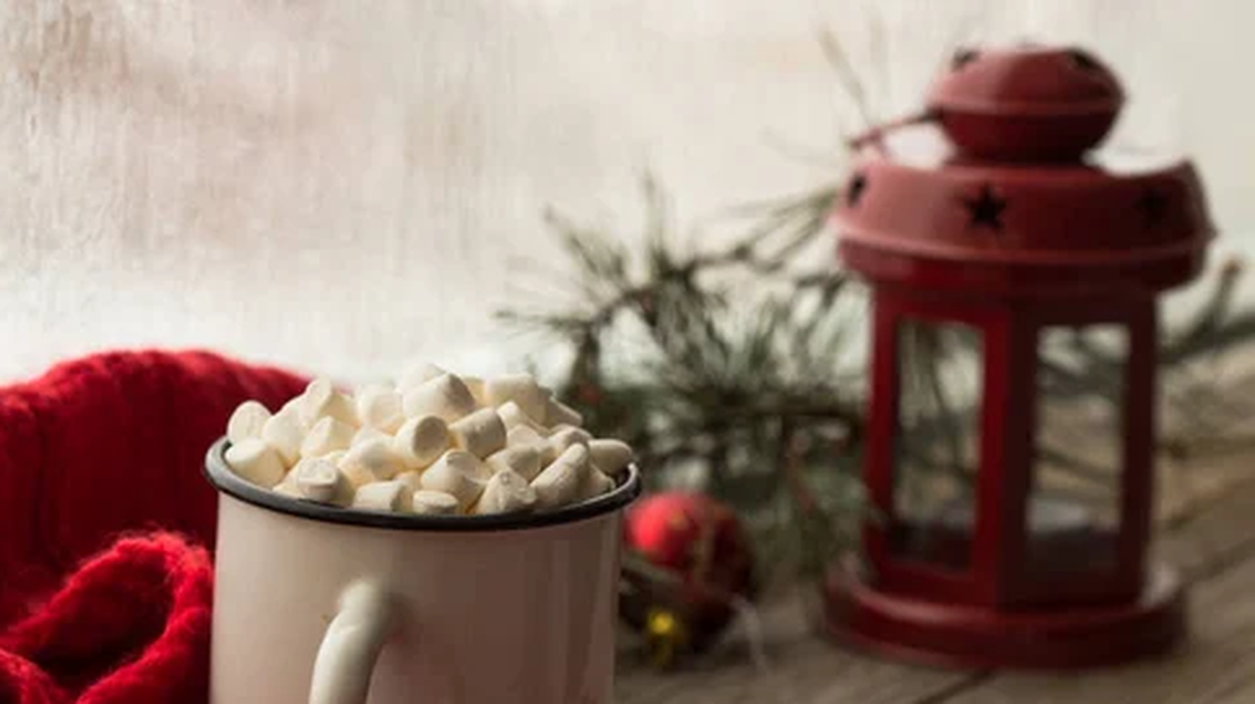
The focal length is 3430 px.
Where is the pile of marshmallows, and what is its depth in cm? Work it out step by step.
Location: (424, 448)
Opposite edges: (232, 442), (627, 453)
Apparent span = sqrt((627 - 232)^2 + (453 - 442)^2) = 395 px
Real span ≈ 7.6 cm
Depth = focal length * real span / apparent span = 3430 * 7.6 / 395 = 66.0 cm
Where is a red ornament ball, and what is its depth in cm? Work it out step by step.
Location: (684, 567)
Opposite edges: (684, 492), (687, 645)
Apparent span = sqrt((687 - 684)^2 + (645 - 492)^2) = 153 px
Real span ≈ 3.9 cm
Depth = focal length * real span / apparent span = 3430 * 3.9 / 153 = 87.4 cm
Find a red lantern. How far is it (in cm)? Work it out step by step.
Location: (1014, 370)
Opposite edges: (1004, 666), (1025, 48)
Apparent span = sqrt((1025 - 1004)^2 + (666 - 48)^2) = 618 px
Real span ≈ 15.7 cm
Depth = focal length * real span / apparent span = 3430 * 15.7 / 618 = 87.1 cm
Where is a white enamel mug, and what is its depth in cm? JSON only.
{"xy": [414, 687], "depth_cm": 65.7}
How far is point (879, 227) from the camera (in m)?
0.857
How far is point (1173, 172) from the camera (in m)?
0.852
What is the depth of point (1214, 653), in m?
0.888
